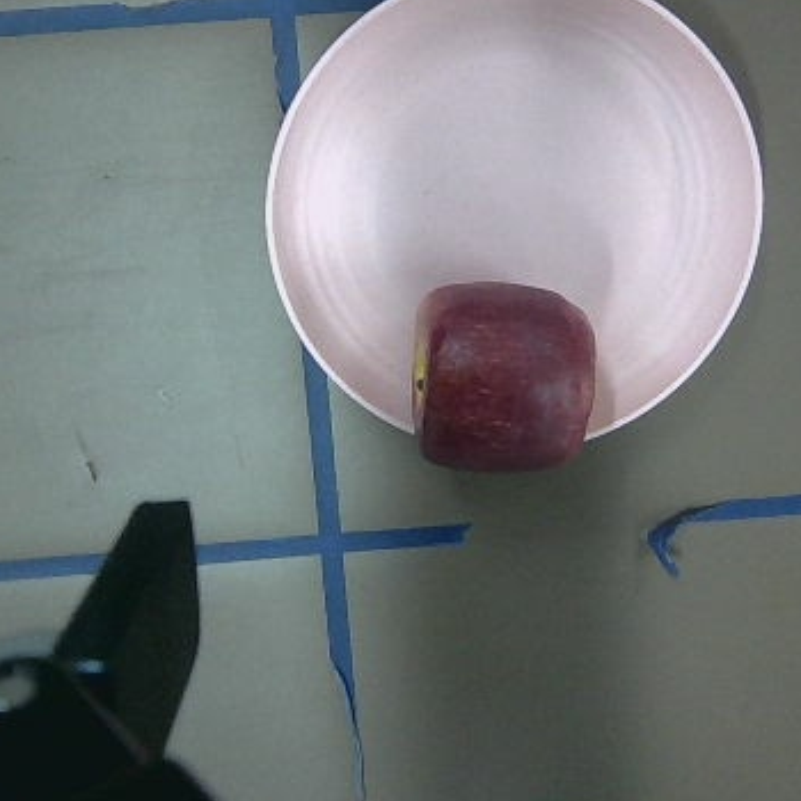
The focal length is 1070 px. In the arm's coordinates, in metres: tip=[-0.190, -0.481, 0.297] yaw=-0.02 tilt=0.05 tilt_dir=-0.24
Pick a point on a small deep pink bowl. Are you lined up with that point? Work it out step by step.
Small deep pink bowl: pixel (518, 122)
Where the gripper would land: (443, 206)
Gap right in the image ≈ 0.031 m
Gap up in the image ≈ 0.034 m
Image right, in the arm's axes = (cos(yaw), sin(yaw)) = (cos(-0.02), sin(-0.02)) = (1.000, -0.020)
Image up, in the arm's axes = (-sin(yaw), cos(yaw)) = (0.020, 1.000)
Move = gap right × image right + gap up × image up = 0.031 × (1.000, -0.020) + 0.034 × (0.020, 1.000) = (0.032, 0.033) m
Goal = tip + move = (-0.190, -0.481) + (0.032, 0.033) = (-0.158, -0.448) m
Distance to move = √(0.032² + 0.033²) = 0.046 m
Lined up (within 0.02 m)? 0.046 ≥ 0.02, so no
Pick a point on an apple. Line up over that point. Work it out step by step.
Apple: pixel (502, 351)
Where the gripper would land: (443, 206)
Gap right in the image ≈ 0.018 m
Gap up in the image ≈ -0.042 m
Image right, in the arm's axes = (cos(yaw), sin(yaw)) = (cos(-0.02), sin(-0.02)) = (1.000, -0.020)
Image up, in the arm's axes = (-sin(yaw), cos(yaw)) = (0.020, 1.000)
Move = gap right × image right + gap up × image up = 0.018 × (1.000, -0.020) + (-0.042) × (0.020, 1.000) = (0.017, -0.042) m
Goal = tip + move = (-0.190, -0.481) + (0.017, -0.042) = (-0.173, -0.523) m
Distance to move = √(0.017² + (-0.042)²) = 0.045 m
Already lined up (within 0.02 m)? 0.045 ≥ 0.02, so no
